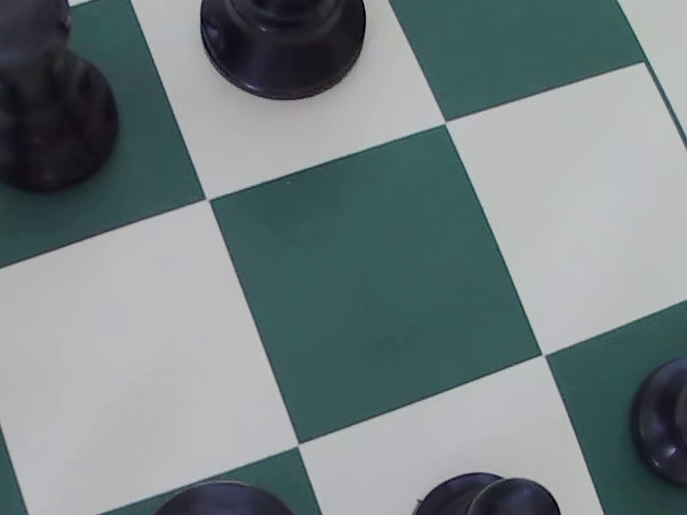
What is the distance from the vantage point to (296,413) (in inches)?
6.53

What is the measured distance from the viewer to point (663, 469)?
0.164 m

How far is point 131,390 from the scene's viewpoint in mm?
164

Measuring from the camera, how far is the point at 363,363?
0.554 feet

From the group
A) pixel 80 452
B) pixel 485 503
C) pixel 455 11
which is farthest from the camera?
pixel 455 11

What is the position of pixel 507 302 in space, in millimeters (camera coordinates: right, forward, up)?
(24, 174, -6)

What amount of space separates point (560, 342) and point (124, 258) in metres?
0.063

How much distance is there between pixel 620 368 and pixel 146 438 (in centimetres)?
6.8

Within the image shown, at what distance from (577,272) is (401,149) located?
3.2 cm

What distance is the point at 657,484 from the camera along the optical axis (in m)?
0.168

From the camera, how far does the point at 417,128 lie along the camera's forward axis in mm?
181

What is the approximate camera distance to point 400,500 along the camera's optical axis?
0.536 feet

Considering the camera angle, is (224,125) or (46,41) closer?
(46,41)

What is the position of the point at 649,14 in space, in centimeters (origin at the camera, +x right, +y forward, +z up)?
(5.2, 19.1, 4.0)

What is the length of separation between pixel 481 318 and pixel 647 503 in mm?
36

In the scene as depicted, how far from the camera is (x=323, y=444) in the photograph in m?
0.165

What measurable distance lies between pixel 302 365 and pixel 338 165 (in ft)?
0.099

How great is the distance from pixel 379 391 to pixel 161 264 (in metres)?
0.035

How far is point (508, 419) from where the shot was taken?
0.168 meters

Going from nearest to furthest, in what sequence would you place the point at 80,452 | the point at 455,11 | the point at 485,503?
the point at 485,503 < the point at 80,452 < the point at 455,11

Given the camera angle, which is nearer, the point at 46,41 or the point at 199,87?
the point at 46,41

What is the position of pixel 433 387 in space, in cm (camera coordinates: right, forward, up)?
(1.3, 16.9, -1.8)

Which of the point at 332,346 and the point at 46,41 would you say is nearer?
the point at 46,41
